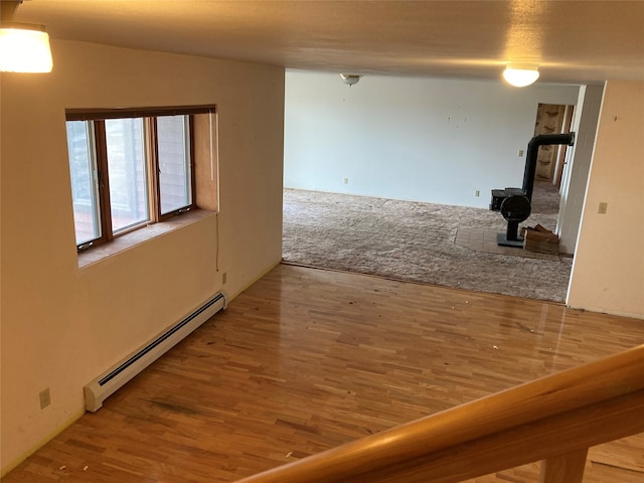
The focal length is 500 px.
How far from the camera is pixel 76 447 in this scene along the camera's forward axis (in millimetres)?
2797

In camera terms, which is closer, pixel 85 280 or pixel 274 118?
pixel 85 280

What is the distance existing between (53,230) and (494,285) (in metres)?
4.31

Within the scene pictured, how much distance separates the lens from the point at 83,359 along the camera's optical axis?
3035 mm

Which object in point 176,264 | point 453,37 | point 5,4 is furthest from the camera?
point 176,264

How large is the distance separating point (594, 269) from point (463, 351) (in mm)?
1768

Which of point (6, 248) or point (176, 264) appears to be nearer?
point (6, 248)

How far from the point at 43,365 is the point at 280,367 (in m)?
1.55

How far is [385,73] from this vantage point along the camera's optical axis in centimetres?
577

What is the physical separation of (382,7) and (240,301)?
3904 mm

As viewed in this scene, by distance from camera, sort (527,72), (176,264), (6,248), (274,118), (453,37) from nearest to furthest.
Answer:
(453,37)
(6,248)
(527,72)
(176,264)
(274,118)

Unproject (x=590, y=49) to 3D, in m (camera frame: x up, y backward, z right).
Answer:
(0.78, -2.03, 1.09)

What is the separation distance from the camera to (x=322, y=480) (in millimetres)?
558

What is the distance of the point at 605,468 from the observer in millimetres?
2693

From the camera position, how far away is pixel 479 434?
1.63ft

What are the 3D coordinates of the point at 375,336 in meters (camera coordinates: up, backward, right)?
(-0.80, -4.21, 0.45)

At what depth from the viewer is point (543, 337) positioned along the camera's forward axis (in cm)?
428

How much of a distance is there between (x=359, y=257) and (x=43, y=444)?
407 cm

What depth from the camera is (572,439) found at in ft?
1.61

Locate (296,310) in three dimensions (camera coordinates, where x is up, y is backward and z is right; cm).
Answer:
(-64, -467, -24)

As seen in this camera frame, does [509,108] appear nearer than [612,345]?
No

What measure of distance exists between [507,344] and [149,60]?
3.45m

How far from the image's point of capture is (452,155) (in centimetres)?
922
